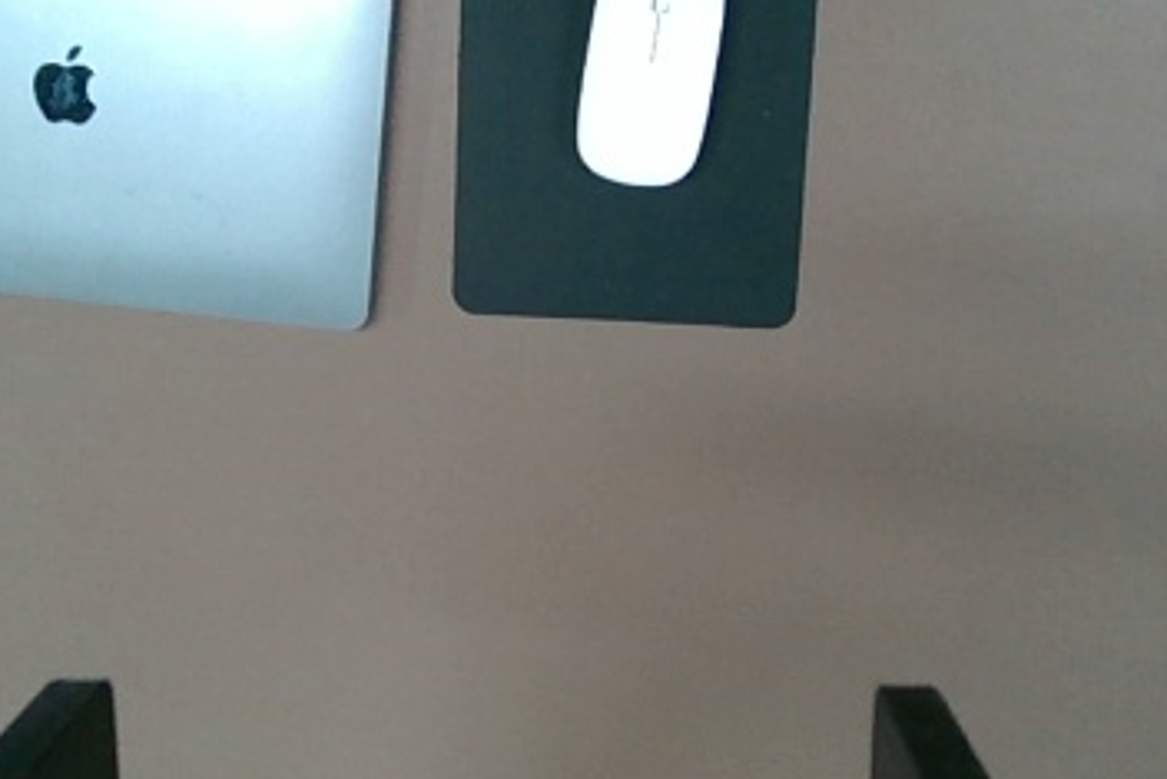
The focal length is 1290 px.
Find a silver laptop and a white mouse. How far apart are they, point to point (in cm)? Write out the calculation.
Silver laptop: at (58, 71), depth ≈ 60.2 cm
White mouse: at (648, 84), depth ≈ 58.4 cm
Difference across the image ≈ 27.6 cm
Depth difference = 60.2 - 58.4 = 1.8 cm
Straight-line distance = sqrt(difference across the image^2 + depth difference^2) = sqrt(27.6^2 + 1.8^2) = 27.7 cm
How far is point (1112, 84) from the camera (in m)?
0.592
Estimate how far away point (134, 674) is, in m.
0.659
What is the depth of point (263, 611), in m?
0.651
